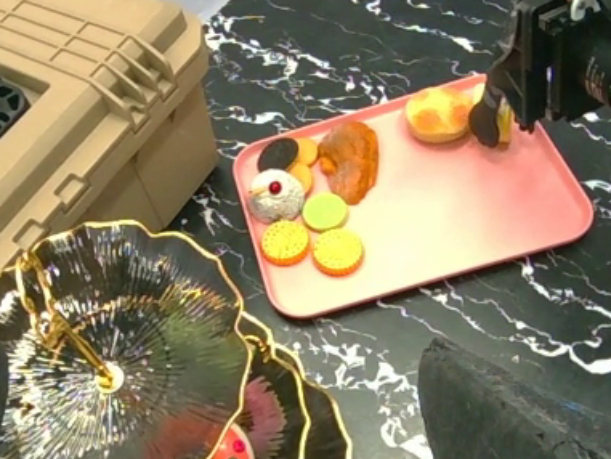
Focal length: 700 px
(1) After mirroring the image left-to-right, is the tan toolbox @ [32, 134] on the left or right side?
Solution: right
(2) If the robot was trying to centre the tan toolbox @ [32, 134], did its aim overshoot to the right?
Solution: yes
